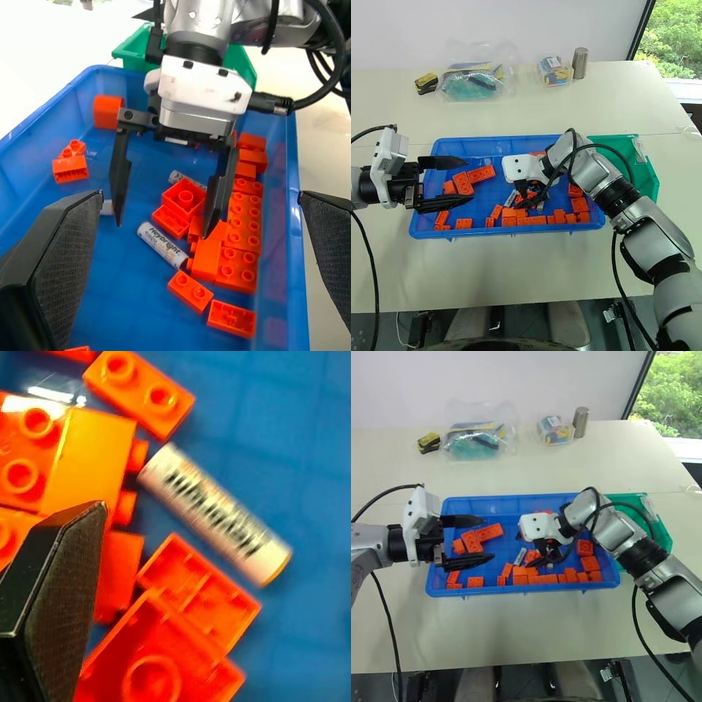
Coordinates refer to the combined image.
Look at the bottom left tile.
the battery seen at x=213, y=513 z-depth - 11.7cm
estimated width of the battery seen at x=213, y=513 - 1.5cm
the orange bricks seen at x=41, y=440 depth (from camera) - 11.2cm
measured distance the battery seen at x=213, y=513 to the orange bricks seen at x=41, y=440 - 5.2cm
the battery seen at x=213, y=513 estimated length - 4.9cm
